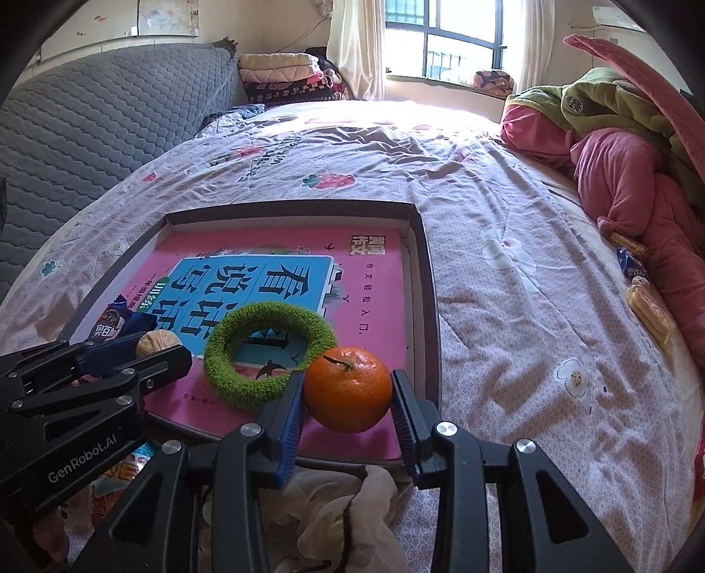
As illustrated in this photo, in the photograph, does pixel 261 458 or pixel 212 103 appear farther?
pixel 212 103

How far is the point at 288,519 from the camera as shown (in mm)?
70

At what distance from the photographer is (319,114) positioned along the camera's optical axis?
2.359 feet

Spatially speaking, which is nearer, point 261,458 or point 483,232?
point 261,458

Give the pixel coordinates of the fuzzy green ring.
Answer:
(269,352)

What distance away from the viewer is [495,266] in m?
0.219

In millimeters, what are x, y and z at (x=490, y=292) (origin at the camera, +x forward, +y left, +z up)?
(197, -113, 13)

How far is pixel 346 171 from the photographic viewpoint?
378 mm

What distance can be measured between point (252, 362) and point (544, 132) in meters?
0.866

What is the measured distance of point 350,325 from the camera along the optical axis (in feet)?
0.574

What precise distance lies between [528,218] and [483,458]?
0.342 metres

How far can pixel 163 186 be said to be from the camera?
0.391 m

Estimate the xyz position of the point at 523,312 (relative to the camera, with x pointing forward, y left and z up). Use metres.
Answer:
(0.177, -0.132, -0.003)

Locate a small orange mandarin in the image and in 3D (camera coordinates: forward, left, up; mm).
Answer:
(348, 388), at (99, 1, -30)

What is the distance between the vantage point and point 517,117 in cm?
54.5

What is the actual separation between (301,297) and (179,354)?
0.316ft

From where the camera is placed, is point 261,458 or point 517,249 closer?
point 261,458

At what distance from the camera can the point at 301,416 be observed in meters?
0.100

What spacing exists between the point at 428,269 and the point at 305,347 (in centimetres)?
9.3
